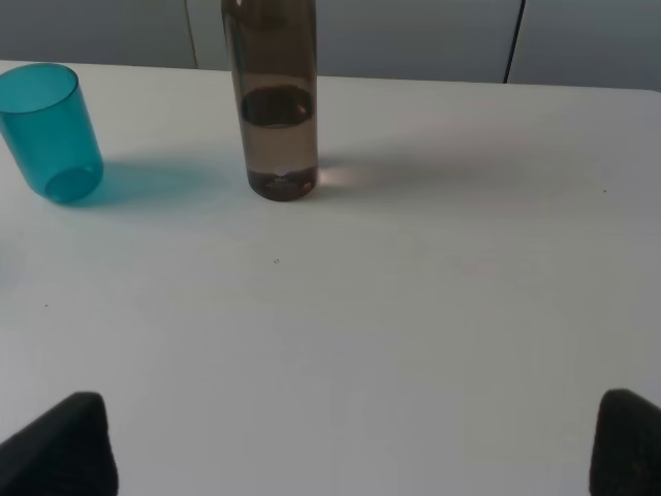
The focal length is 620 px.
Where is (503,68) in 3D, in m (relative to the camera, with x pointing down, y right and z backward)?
(-0.235, 0.224, -0.801)

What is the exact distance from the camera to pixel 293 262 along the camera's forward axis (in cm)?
48.6

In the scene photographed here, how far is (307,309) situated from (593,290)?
0.698 feet

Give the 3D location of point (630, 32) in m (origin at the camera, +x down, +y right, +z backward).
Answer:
(-0.261, 0.358, -0.745)

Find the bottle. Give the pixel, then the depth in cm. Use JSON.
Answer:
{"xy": [271, 98], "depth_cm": 45.8}

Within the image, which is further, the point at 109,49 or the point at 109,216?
the point at 109,49

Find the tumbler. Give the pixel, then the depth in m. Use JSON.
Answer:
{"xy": [51, 128], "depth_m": 0.476}

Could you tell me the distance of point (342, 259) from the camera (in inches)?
19.19

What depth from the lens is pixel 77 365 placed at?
0.422 m

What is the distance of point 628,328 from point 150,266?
13.96 inches

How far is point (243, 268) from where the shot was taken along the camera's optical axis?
1.581 feet

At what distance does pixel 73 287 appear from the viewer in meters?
0.469

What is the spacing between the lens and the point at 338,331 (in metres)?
0.440

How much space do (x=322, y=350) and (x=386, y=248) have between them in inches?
4.31

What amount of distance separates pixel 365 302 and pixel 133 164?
0.258 meters

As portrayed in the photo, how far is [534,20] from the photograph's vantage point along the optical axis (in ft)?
2.443

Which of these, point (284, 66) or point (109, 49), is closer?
point (284, 66)

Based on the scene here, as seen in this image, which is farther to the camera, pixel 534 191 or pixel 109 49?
pixel 109 49

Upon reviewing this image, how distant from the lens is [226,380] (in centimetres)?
41.4
